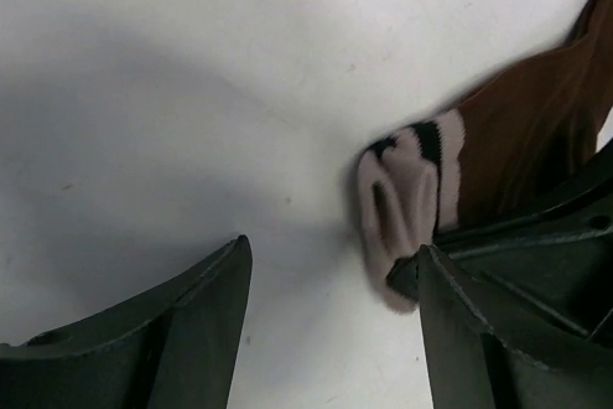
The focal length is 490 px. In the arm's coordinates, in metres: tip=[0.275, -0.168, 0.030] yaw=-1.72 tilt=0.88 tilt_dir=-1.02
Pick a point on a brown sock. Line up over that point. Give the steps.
Brown sock: pixel (448, 172)
Going straight down, the gripper lands at: (291, 230)
Gap right in the image: about 0.070 m
Gap up in the image: about 0.008 m
Image right, in the arm's axes = (cos(yaw), sin(yaw)) = (cos(-1.72), sin(-1.72)) = (-0.149, -0.989)
Image up, in the arm's axes = (-sin(yaw), cos(yaw)) = (0.989, -0.149)
Move = gap right * image right + gap up * image up = 0.070 * (-0.149, -0.989) + 0.008 * (0.989, -0.149) = (-0.003, -0.070) m
New position = tip + move = (0.275, -0.168) + (-0.003, -0.070) = (0.272, -0.238) m
Length of the move = sqrt((-0.003)^2 + (-0.070)^2) = 0.070 m
Lined up before the move (within 0.02 m)? 0.070 >= 0.02, so no
